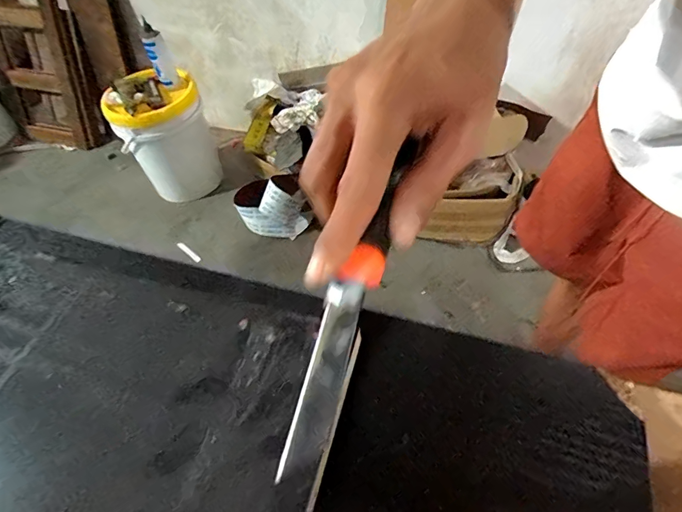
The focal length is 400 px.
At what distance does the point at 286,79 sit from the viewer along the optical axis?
157.8cm

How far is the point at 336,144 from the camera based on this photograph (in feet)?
0.637

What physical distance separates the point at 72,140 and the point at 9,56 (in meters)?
0.545

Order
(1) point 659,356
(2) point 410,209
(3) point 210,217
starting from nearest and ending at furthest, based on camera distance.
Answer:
(2) point 410,209 → (1) point 659,356 → (3) point 210,217

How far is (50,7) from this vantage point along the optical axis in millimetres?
1633

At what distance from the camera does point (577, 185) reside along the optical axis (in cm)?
58.9

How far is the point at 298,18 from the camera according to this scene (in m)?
1.406

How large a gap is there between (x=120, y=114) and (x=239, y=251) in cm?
57.5

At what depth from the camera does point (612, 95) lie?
19.03 inches

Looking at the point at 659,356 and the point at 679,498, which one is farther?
the point at 659,356

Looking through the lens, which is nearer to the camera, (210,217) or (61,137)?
(210,217)

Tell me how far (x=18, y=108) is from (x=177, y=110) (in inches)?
40.35

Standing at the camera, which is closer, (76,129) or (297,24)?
(297,24)

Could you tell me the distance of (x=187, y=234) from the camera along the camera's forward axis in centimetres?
159.4

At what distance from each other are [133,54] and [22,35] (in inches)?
16.30

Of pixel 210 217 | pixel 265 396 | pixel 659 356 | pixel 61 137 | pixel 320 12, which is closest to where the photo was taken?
pixel 265 396

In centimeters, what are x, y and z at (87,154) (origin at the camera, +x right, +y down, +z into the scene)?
(-112.9, -45.1, 180.7)

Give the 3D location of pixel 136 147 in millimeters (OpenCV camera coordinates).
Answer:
(-712, -378, 1412)

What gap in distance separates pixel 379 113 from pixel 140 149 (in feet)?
4.797

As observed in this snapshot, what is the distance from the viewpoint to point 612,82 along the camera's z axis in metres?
0.489

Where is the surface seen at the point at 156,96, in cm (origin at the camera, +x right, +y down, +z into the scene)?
(-63.0, -54.3, 137.6)

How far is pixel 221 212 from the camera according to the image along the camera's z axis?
165.2cm

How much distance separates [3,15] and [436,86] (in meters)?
2.143
